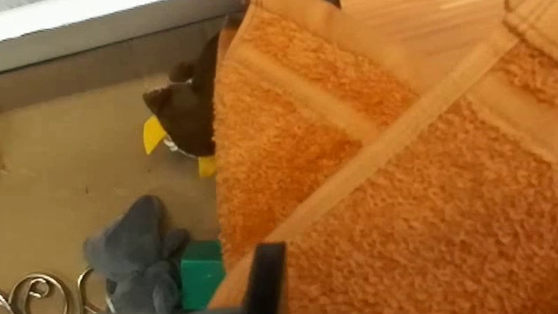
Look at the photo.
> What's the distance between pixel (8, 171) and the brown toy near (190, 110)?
They're about 127 millimeters apart.
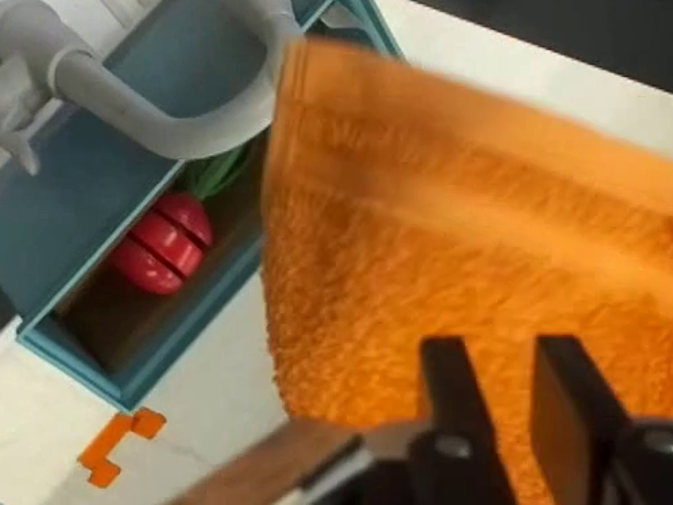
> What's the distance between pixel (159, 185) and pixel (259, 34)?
They're about 97 millimeters apart.
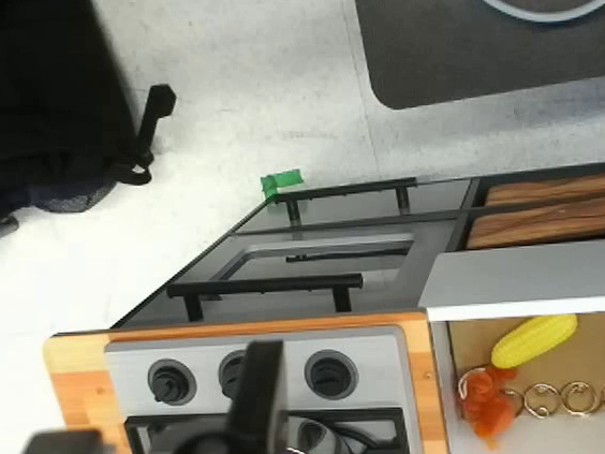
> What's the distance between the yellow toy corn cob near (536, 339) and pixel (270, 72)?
They're about 727 millimeters apart.
